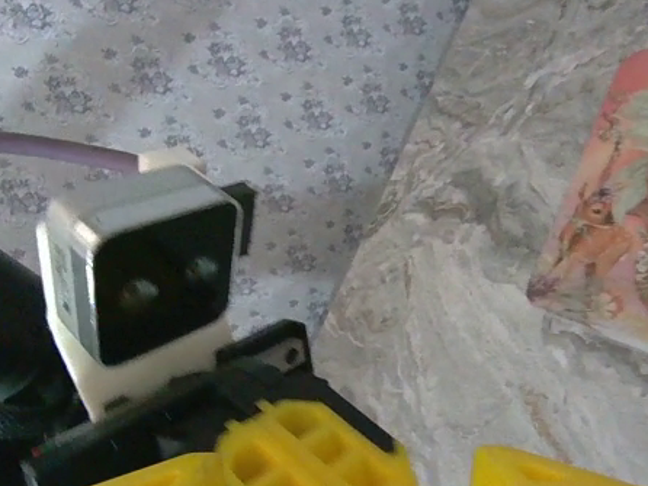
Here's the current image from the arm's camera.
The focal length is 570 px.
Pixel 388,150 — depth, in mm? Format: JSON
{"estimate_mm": 776}
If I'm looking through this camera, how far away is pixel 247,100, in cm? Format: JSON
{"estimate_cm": 68.1}
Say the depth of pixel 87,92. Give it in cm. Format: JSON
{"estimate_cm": 60.7}
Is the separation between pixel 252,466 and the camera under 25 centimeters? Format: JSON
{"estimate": true}
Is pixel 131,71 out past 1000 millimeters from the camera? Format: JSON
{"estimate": false}
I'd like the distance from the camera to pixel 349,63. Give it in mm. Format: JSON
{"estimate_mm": 729}
